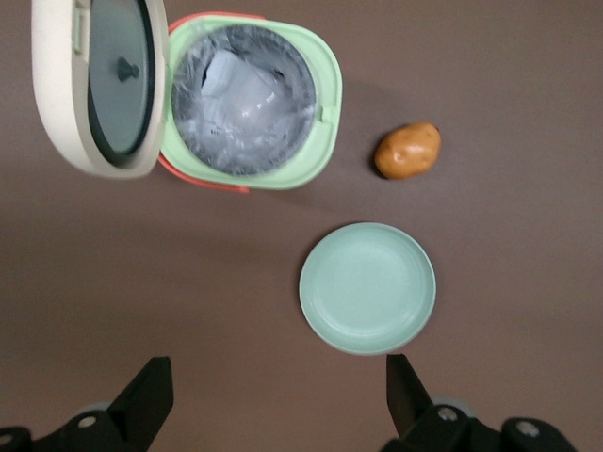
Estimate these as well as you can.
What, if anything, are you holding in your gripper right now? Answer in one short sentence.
I'm not holding anything.
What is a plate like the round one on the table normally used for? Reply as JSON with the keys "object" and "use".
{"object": "plate", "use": "holding or serving food"}
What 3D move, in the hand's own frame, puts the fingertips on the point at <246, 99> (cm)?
4.7 cm left, then 14.7 cm up, then 20.2 cm forward
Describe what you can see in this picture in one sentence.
A brown surface holds an open light green container with a cream lid and a plastic bag lining, a rounded golden-brown item, and a pale green plate, with two black gripper parts at the bottom edge.
